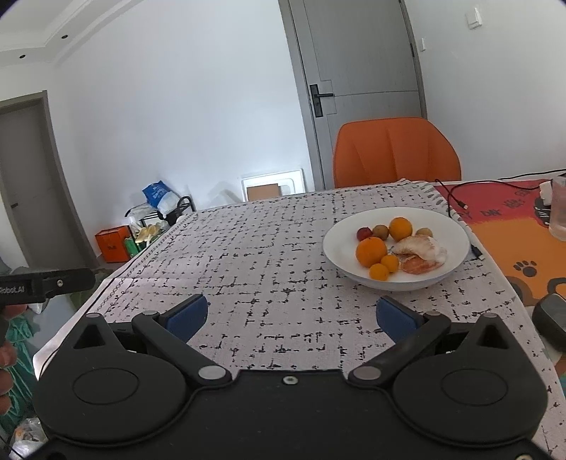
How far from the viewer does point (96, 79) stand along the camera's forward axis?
1.631 m

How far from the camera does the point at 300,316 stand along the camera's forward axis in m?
0.293

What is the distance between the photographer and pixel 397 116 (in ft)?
5.258

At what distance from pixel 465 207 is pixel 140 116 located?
2.292m

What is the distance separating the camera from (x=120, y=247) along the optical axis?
2169mm

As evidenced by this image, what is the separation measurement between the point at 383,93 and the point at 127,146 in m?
2.120

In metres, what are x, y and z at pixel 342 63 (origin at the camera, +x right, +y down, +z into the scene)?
(0.348, -1.142, 1.494)

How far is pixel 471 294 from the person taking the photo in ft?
0.831

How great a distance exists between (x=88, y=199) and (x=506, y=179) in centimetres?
320.9

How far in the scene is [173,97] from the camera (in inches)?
67.58

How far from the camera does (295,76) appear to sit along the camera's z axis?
1573 mm

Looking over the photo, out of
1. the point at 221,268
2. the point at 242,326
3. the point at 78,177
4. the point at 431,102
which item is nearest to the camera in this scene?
the point at 242,326

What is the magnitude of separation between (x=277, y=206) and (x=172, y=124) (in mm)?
1686

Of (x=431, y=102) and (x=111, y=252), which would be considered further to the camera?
(x=111, y=252)

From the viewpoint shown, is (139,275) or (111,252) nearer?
(139,275)

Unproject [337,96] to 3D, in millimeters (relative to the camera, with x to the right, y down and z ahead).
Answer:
(316, -929, 1601)

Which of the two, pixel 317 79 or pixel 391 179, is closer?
pixel 391 179

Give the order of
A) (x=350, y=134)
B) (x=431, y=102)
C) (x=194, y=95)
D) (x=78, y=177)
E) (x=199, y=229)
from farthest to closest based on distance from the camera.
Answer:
1. (x=78, y=177)
2. (x=194, y=95)
3. (x=431, y=102)
4. (x=350, y=134)
5. (x=199, y=229)

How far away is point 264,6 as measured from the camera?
4.408ft

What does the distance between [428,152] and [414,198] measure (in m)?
0.437

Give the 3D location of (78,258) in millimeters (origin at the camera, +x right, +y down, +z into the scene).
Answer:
(-2245, 262, 2112)

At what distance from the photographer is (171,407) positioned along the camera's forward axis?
0.135ft

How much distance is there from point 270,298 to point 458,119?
1.429 meters
